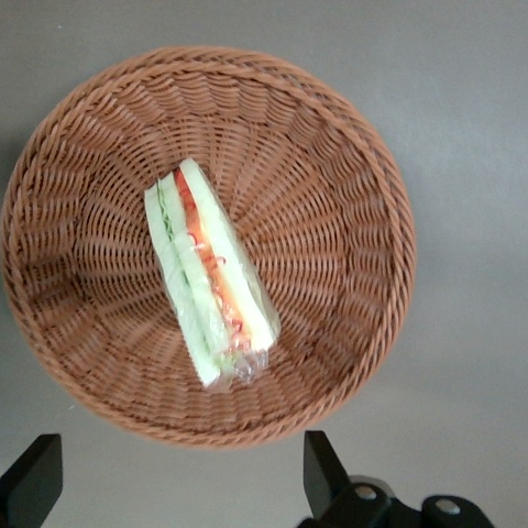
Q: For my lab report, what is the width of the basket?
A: The basket: about 28.8 cm.
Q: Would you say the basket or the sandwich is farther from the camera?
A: The basket is more distant.
